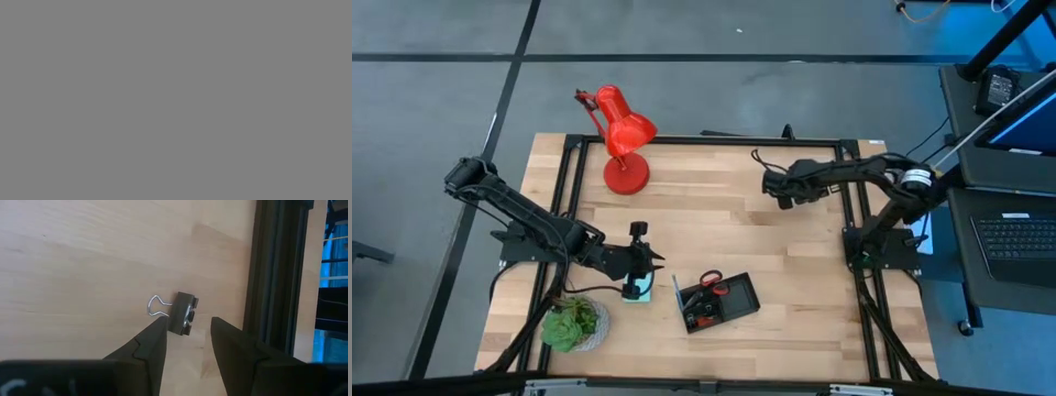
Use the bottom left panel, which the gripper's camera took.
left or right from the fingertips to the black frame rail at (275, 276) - right
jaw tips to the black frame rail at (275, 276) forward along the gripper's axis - 90 mm
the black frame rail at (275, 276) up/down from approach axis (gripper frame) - up by 10 mm
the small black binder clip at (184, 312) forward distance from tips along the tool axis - 30 mm
